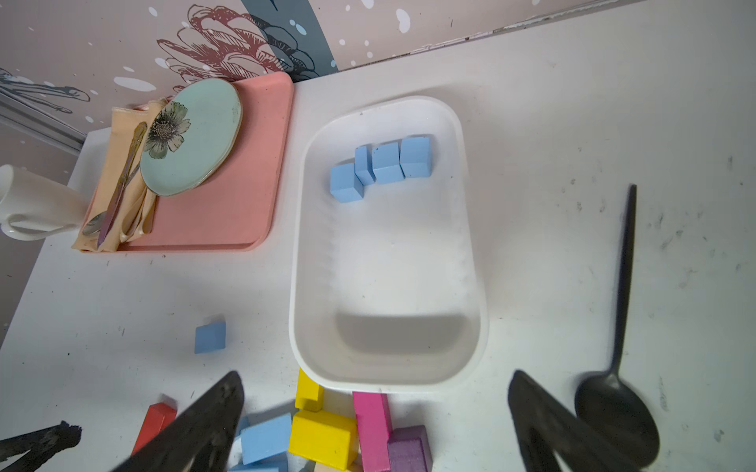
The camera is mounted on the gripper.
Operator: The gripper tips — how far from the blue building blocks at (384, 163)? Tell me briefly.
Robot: It's 8.9 inches.
